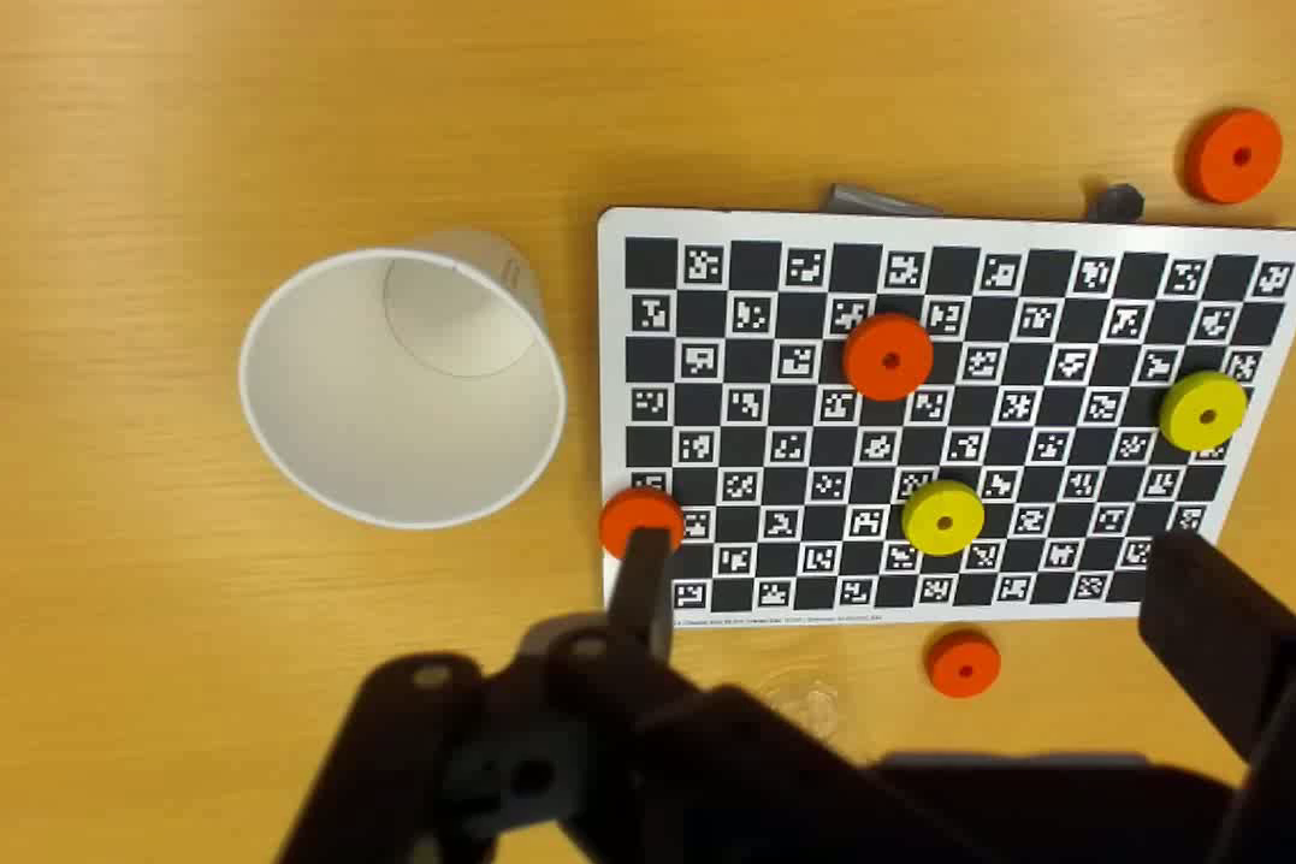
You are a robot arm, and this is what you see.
Input: If a report wrongly lists one of the checkered board seen at (1075,311) or the round yellow block seen at (941,515) as the smaller, which one does it list?
Output: The checkered board.
Input: Is the horizontal gap from the round yellow block seen at (941,515) to the right edge bigger than half the image width?
Output: No.
